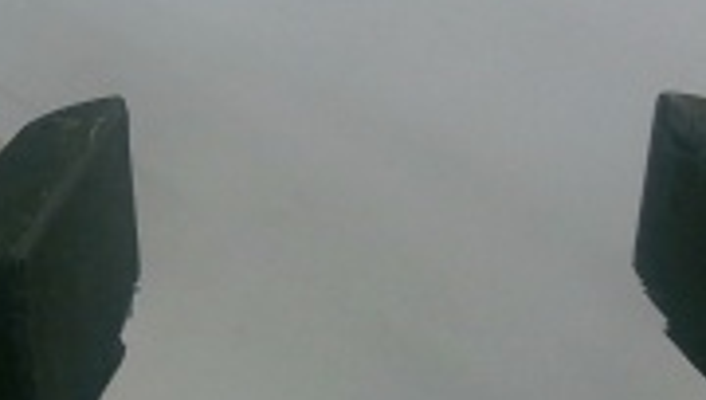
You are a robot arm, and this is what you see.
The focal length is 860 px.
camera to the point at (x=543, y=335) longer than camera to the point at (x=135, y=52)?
No
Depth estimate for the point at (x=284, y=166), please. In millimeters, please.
250
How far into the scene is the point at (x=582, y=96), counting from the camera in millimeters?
263
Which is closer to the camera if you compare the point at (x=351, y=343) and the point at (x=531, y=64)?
point at (x=351, y=343)
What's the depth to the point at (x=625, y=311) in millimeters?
216
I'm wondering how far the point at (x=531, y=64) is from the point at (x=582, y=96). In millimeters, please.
20
